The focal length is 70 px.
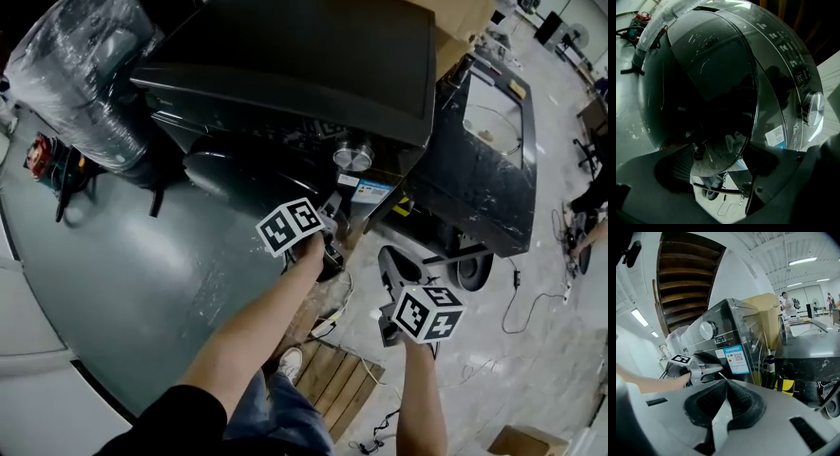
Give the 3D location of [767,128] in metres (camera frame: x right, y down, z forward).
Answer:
(0.064, 0.026, 0.100)

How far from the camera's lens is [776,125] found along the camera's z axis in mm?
97

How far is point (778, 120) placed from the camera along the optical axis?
95 millimetres

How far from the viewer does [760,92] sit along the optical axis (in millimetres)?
90

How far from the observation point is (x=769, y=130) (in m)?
0.100

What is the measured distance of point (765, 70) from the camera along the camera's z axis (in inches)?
3.18

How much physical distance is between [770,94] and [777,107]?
24 mm

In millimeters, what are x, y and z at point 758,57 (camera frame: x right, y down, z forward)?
(46, -77, 78)

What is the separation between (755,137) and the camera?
107 millimetres

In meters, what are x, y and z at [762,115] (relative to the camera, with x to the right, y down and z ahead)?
(0.052, 0.006, 0.097)

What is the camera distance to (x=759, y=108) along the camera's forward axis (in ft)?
0.313

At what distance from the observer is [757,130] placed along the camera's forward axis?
0.104 metres

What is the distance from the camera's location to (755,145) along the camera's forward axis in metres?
0.062
